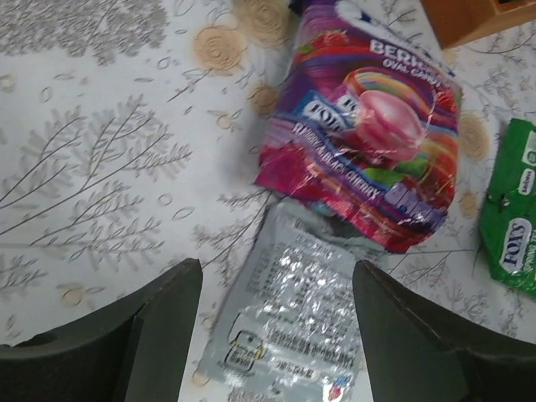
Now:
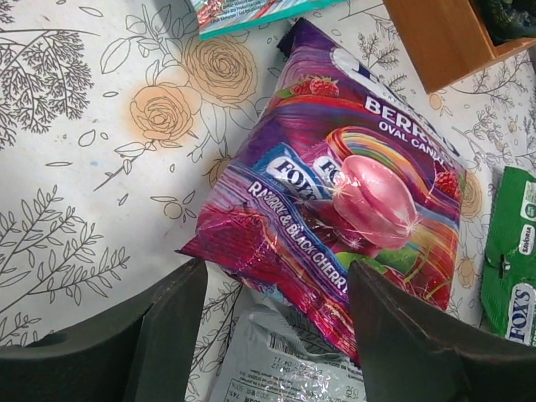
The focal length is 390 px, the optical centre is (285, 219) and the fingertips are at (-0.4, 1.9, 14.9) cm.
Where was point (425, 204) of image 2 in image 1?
[428, 121]
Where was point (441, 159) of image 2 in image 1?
[438, 82]
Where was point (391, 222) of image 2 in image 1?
[403, 139]
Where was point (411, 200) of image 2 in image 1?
[417, 119]
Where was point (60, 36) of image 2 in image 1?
out of view
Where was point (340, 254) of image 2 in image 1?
[366, 170]
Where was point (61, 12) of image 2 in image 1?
out of view
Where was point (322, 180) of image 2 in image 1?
[345, 114]
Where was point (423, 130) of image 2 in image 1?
[421, 60]
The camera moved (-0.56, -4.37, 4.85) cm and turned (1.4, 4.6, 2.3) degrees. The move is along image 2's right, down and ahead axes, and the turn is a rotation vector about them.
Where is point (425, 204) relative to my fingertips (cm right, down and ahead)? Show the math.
Match in image 1: (428, 121)
Lens distortion: small
Corrected for the turn = (428, 121) rotated by (-1.4, -4.6, -2.3) degrees = (389, 129)
Disparity in y = 129 - 204 = -75 px
Pixels from centre = 129 - 219 = -90 px
Depth = (focal length * move down - pixels from centre * move ahead) / disparity = (390 * (-4.37) - (-90) * 4.85) / (-75) = (-1704.3 - (-436.5)) / (-75) = -1267.8 / (-75) = 16.9 cm
Right of the camera = (x - centre x) * depth / focal length = (425 - 285) * 16.9 / 390 = 6.1 cm
Down from the camera = (y - centre y) * depth / focal length = (204 - 219) * 16.9 / 390 = -0.6 cm
Offset = (right, down, depth) - fingertips = (6.1, -0.6, 16.9) - (-0.4, 1.9, 14.9) = (6.5, -2.5, 2.0) cm
Between the fingers? no
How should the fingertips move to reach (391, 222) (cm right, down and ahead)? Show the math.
Match in image 1: (403, 139)
Lens distortion: small
Corrected for the turn = (403, 139) rotated by (-1.4, -4.6, -2.3) degrees = (366, 146)
Disparity in y = 146 - 222 = -76 px
Pixels from centre = 146 - 219 = -73 px
Depth = (focal length * move down - pixels from centre * move ahead) / disparity = (390 * (-4.37) - (-73) * 4.85) / (-76) = (-1704.3 - (-354.05)) / (-76) = -1350.25 / (-76) = 17.8 cm
Right of the camera = (x - centre x) * depth / focal length = (391 - 285) * 17.8 / 390 = 4.8 cm
Down from the camera = (y - centre y) * depth / focal length = (222 - 219) * 17.8 / 390 = 0.1 cm
Offset = (right, down, depth) - fingertips = (4.8, 0.1, 17.8) - (-0.4, 1.9, 14.9) = (5.2, -1.8, 2.9) cm
Between the fingers? no
